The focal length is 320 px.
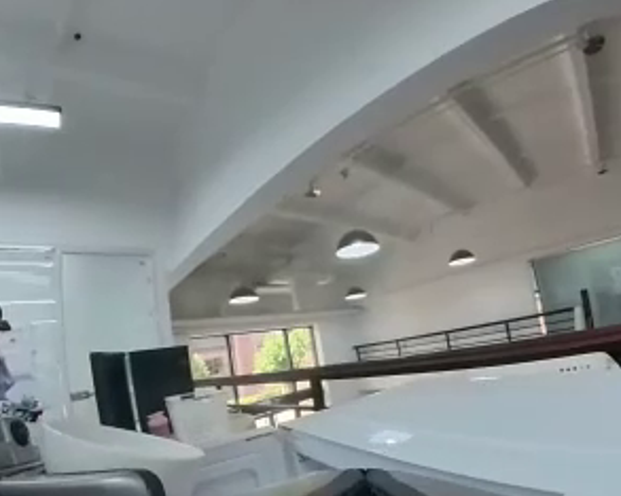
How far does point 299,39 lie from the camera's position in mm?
2045

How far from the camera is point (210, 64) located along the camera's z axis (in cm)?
300.1

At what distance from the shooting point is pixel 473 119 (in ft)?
12.70

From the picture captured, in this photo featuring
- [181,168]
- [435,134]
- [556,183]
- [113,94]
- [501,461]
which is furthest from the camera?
[556,183]

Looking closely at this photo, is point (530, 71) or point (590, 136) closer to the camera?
point (530, 71)

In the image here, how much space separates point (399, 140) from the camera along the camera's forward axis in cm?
443.0

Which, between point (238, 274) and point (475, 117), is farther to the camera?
point (238, 274)

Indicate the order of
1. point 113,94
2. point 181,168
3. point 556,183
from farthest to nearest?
point 556,183
point 181,168
point 113,94

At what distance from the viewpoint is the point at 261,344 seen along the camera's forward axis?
6446mm

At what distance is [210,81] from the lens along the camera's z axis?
3.13 metres

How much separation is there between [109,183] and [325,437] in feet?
13.29

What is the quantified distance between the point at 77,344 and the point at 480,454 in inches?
144.25

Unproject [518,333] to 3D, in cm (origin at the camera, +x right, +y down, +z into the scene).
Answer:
(413.1, 162.4, 538.5)

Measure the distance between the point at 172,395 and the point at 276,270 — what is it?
4.92 meters

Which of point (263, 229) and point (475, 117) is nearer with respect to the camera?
point (475, 117)

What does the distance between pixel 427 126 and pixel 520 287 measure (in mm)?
3567

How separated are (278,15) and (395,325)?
6181 millimetres

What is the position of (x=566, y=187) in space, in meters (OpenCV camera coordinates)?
(4.806, -1.362, 5.007)

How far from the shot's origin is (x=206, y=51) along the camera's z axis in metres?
2.86

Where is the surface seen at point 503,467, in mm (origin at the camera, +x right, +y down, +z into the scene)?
(114, 131, 142)

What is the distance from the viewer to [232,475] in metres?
0.31

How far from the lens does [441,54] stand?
1210 mm

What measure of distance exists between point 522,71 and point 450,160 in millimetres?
1993
